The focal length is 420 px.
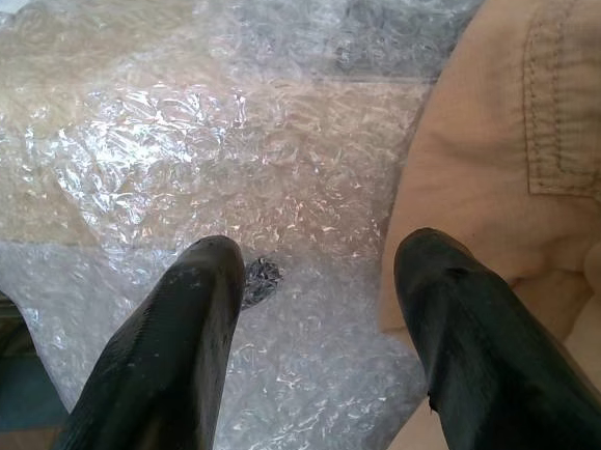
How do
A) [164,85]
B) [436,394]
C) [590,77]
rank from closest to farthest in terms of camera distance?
[436,394]
[590,77]
[164,85]

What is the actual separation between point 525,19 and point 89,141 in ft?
0.42

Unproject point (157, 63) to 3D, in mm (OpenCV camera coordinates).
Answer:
(-43, -49, 126)

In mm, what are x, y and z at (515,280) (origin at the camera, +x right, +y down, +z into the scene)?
(68, 18, 133)

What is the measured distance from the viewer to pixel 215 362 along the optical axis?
0.07 m

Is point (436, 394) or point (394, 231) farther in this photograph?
point (394, 231)

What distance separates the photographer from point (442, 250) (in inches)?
3.58

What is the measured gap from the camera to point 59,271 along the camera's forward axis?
15.2cm

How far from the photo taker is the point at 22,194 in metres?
0.14

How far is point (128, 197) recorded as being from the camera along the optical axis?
0.444ft

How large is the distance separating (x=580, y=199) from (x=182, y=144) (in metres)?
0.12

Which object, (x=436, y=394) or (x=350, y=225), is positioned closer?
(x=436, y=394)

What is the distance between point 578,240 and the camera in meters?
0.12

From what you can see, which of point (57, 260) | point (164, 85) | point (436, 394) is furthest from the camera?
point (57, 260)

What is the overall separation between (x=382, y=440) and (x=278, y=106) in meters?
0.16

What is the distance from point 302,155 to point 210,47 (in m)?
0.04

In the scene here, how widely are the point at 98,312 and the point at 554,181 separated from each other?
0.517 ft

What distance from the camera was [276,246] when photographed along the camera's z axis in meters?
0.14

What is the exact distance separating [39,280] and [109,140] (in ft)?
0.22

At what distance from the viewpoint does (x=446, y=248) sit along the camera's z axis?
92 millimetres

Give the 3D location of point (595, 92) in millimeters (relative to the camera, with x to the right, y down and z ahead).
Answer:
(71, -32, 102)

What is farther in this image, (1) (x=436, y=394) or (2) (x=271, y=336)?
(2) (x=271, y=336)

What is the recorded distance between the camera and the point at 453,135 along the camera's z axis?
119 millimetres
